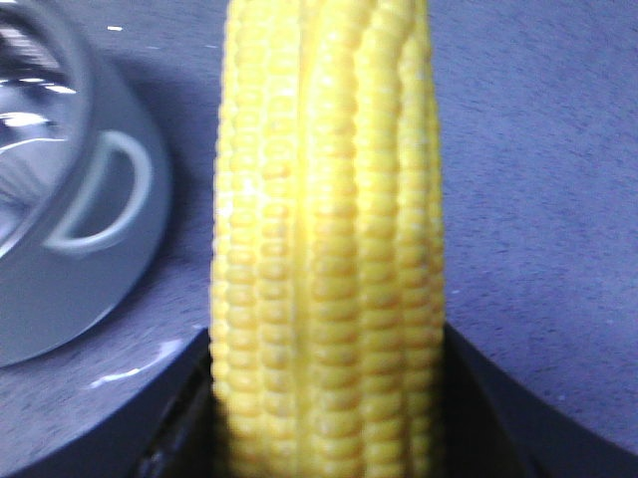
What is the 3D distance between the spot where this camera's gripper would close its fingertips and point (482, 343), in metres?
0.256

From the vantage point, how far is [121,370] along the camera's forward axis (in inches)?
13.79

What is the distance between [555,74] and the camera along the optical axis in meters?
0.417

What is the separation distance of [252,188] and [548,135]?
37.6cm

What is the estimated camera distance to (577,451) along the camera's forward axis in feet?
0.210

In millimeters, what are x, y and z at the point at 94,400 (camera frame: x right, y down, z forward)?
(-154, 121, 344)

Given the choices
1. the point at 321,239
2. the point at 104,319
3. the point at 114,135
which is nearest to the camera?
the point at 321,239

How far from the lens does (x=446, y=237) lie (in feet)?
1.215

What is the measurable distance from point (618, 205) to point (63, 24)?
15.58 inches

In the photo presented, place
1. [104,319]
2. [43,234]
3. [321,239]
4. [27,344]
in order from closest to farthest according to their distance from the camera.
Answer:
1. [321,239]
2. [43,234]
3. [27,344]
4. [104,319]

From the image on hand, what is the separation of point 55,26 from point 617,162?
402 mm

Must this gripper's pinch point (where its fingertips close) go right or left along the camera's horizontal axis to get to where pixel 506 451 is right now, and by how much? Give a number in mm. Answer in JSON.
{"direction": "right", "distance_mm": 22}

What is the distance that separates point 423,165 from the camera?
0.281ft

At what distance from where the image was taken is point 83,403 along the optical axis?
34.4cm

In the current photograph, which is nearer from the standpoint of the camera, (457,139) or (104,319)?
(104,319)

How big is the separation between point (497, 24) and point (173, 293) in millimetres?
360

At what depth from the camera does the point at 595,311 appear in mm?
345

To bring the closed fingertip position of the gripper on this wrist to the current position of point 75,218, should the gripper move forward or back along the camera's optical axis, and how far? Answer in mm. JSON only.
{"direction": "forward", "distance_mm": 143}

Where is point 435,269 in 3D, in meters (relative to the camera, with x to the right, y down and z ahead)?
(0.021, 0.007, 0.088)

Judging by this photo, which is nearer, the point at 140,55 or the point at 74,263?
the point at 74,263

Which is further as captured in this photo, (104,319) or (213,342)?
(104,319)

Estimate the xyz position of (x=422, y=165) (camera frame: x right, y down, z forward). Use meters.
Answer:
(0.019, -0.011, 0.086)

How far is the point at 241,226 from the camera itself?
0.083 m

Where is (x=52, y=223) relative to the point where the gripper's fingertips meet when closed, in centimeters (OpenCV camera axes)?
(-13.6, -3.4, 13.4)

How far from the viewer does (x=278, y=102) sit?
8.4 cm

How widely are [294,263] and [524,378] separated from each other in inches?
12.01

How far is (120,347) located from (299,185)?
1.057ft
